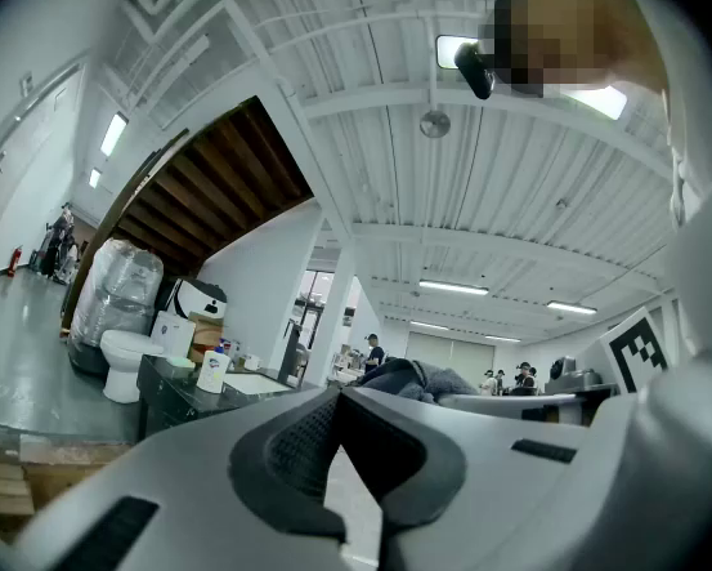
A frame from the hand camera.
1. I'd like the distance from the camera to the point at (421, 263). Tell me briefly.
About 3.40 meters from the camera.
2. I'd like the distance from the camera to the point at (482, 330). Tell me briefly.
About 3.98 meters from the camera.
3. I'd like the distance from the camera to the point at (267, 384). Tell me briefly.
About 0.95 meters from the camera.
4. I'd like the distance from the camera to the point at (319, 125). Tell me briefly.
About 1.47 meters from the camera.
